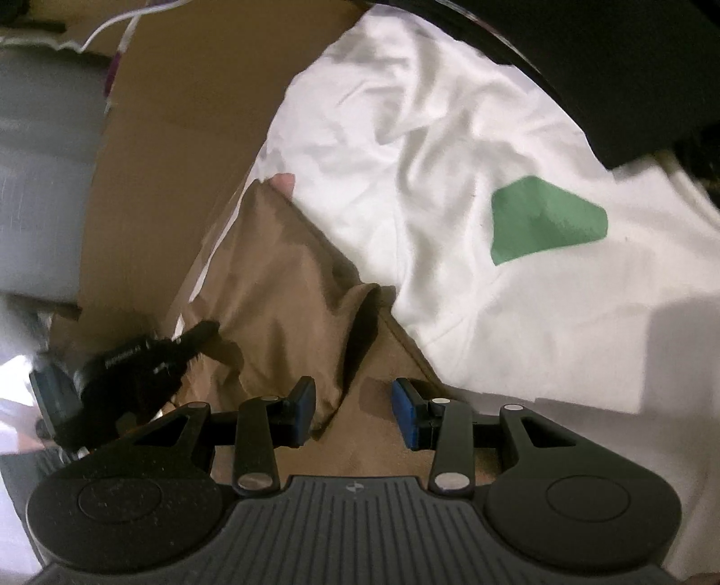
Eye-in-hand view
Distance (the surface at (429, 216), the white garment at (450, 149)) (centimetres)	3.9
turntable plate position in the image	No turntable plate visible
